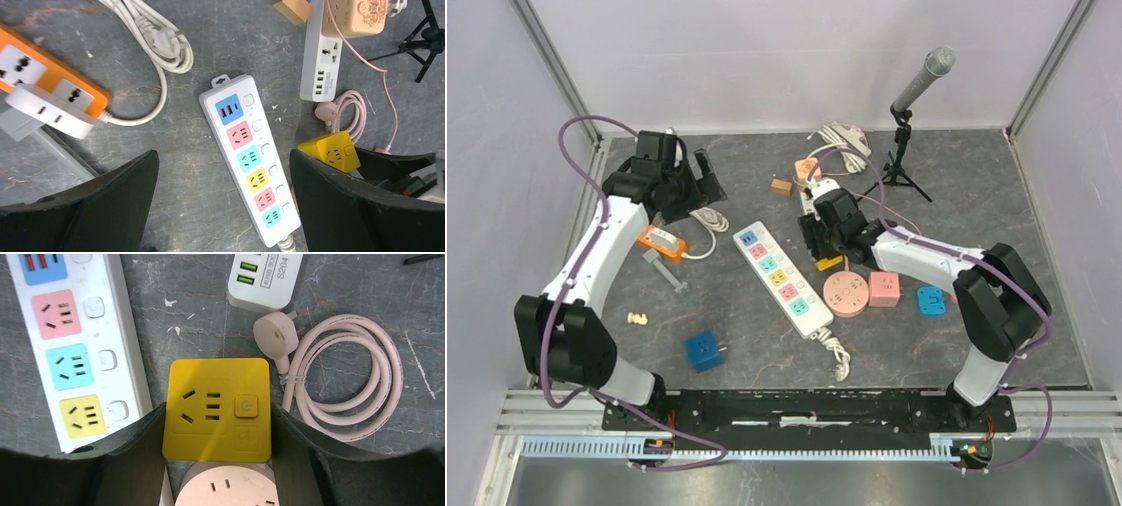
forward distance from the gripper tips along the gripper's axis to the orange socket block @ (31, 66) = 0.104 m.
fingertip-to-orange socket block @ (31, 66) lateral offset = 0.185 m left.
